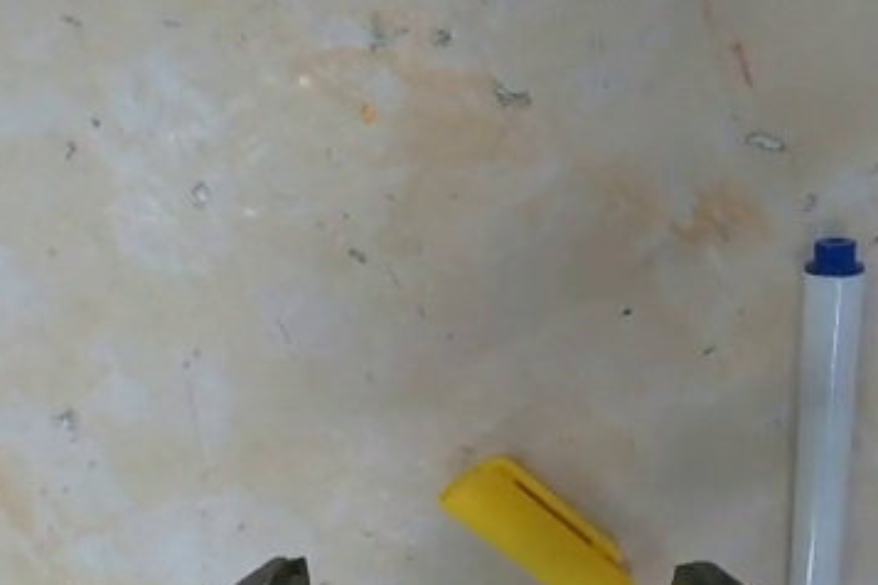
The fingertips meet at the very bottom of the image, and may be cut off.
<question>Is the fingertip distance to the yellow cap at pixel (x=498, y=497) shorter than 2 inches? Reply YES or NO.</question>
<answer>YES.</answer>
